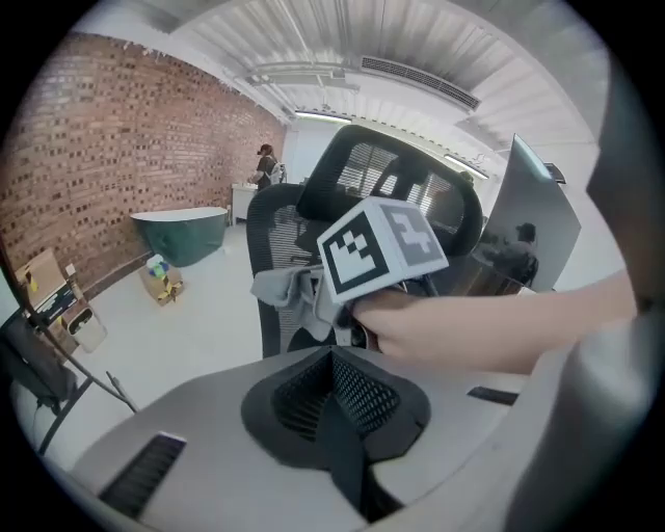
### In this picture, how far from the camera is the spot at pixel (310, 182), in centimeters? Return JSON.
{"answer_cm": 18.8}

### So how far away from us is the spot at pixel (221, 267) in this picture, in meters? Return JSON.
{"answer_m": 1.644}

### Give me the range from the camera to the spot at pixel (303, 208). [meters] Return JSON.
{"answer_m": 0.215}

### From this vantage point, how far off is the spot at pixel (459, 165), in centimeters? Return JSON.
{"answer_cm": 266.4}

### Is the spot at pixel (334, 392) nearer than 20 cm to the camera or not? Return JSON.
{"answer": true}

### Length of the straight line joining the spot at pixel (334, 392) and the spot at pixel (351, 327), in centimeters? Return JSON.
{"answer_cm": 6.2}

